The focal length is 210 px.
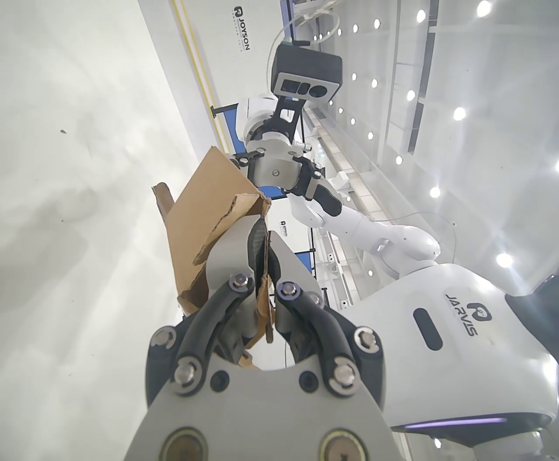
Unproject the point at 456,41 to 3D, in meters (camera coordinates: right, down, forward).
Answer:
(3.049, -3.094, 2.934)

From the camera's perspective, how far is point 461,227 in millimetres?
3731

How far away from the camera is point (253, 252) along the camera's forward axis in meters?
0.10

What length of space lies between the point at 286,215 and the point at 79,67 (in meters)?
3.51

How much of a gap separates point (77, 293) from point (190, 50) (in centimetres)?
300.0

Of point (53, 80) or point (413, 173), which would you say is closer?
point (53, 80)

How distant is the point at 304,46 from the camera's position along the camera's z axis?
195 mm

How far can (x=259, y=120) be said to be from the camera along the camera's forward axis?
300 mm

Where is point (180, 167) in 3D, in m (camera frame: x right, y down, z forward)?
(-0.212, -0.163, 0.506)

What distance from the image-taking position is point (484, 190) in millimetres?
3202

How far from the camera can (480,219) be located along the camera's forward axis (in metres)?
3.37

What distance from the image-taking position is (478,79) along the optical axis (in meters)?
2.82

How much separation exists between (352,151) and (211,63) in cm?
522.6

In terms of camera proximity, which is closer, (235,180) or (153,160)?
(235,180)

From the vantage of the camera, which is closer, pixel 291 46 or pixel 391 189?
pixel 291 46

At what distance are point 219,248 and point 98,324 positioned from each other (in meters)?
0.25

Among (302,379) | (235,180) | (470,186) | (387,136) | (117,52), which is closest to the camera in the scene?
(302,379)

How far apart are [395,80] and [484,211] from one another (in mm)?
3312

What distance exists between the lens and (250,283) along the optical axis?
0.09 metres

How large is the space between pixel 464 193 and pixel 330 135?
441.3 centimetres

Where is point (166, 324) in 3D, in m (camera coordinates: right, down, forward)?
(-0.185, 0.167, 0.378)

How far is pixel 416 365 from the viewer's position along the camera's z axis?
312 mm

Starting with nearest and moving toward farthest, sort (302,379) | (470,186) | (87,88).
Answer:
(302,379) < (87,88) < (470,186)
